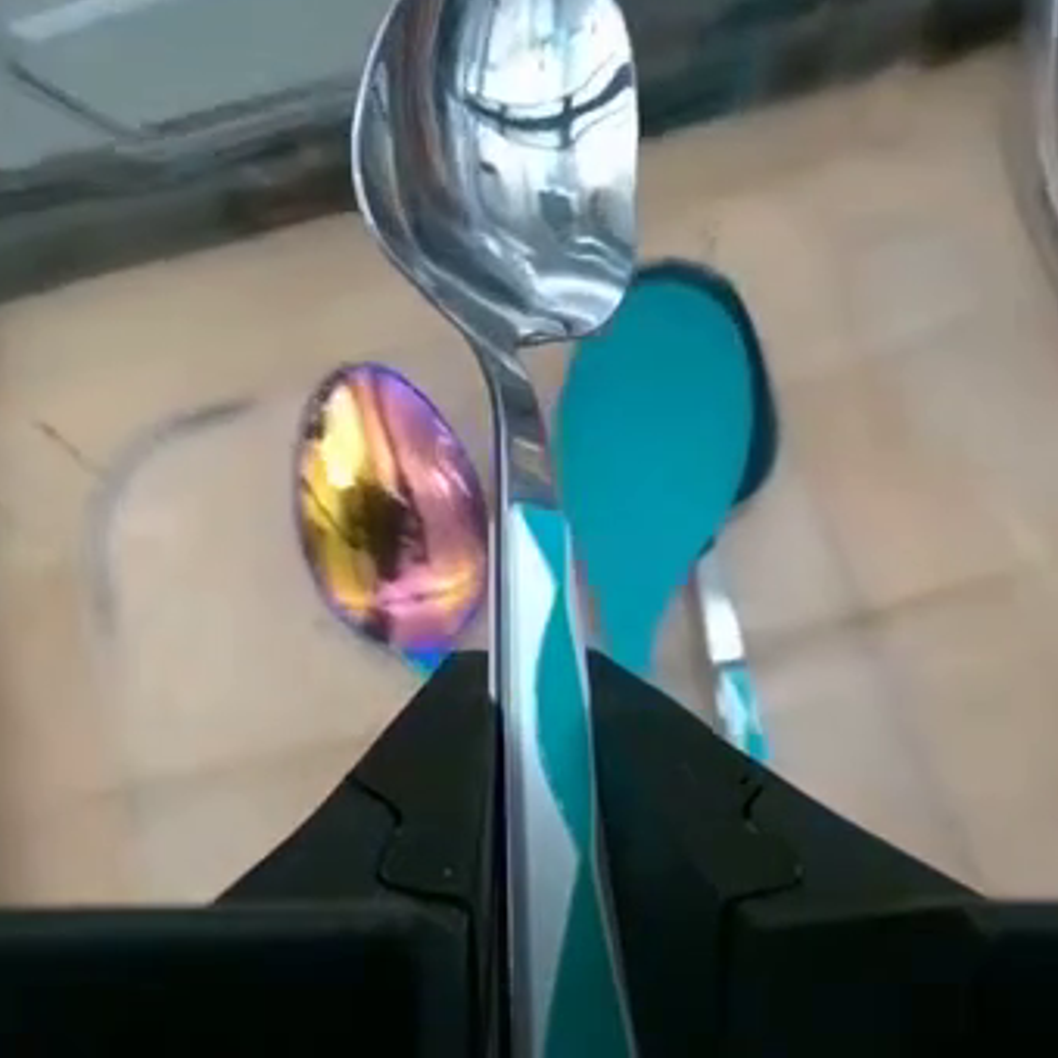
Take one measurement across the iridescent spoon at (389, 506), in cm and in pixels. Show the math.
True size ≈ 5.5 cm
Edge pixels: (381, 364), (398, 653)
Size in pixels = √((398 - 381)² + (653 - 364)²) = 289 px
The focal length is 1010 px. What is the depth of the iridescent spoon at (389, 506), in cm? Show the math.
Distance from the camera = focal length · true size / size in pixels = 1010 · 5.5 / 289 = 19.2 cm
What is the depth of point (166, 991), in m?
0.035
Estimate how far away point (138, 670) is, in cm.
19.3
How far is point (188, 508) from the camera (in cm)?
19.8
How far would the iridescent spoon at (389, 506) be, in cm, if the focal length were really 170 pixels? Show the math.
Distance from the camera = focal length · true size / size in pixels = 170 · 5.5 / 289 = 3.2 cm
